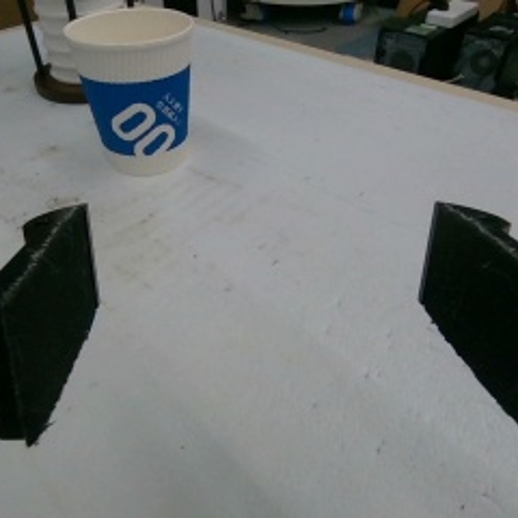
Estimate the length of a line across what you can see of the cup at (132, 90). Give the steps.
Actual span: about 6.6 cm
Edge pixels: (82, 88), (188, 93)
Span in the image = sqrt((188 - 82)^2 + (93 - 88)^2) = 106 px
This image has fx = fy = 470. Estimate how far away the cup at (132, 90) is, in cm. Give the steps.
Distance from the camera = focal length * actual span / span in the image = 470 * 6.6 / 106 = 29.3 cm
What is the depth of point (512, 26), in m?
1.511
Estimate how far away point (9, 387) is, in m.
0.074
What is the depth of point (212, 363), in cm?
21.0
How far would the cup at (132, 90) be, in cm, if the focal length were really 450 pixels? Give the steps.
Distance from the camera = focal length * actual span / span in the image = 450 * 6.6 / 106 = 28.0 cm
